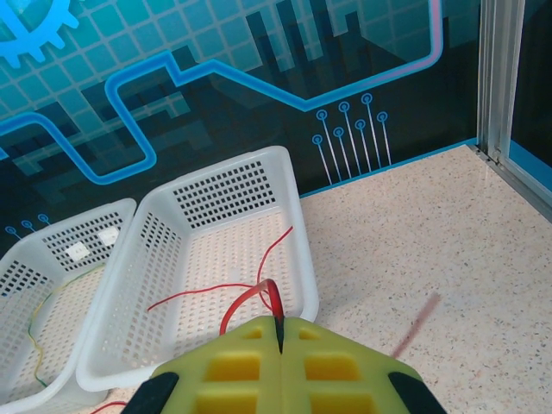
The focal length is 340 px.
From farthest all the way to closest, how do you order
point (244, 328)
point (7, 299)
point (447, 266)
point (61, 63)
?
point (7, 299), point (61, 63), point (447, 266), point (244, 328)

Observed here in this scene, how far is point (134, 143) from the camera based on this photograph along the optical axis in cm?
54.3

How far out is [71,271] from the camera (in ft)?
2.139

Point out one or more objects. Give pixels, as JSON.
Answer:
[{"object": "red wire", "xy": [267, 286]}]

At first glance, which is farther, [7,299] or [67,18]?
[7,299]

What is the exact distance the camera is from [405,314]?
380 mm

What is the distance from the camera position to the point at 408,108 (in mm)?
540

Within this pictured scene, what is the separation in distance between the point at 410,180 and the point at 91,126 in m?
0.508

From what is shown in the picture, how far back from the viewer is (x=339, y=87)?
512mm

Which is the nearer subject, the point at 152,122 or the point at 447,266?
the point at 447,266

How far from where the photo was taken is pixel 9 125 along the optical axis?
0.510 m

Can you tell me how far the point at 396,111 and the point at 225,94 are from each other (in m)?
0.272

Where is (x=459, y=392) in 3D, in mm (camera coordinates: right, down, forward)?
(168, 168, 308)

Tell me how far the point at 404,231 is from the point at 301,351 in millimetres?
431

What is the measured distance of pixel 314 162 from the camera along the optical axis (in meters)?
0.590

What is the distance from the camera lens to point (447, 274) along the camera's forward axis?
398mm

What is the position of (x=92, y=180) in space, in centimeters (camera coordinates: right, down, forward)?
(-31.8, -5.1, 57.8)

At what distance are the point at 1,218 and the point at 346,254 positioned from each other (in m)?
0.620
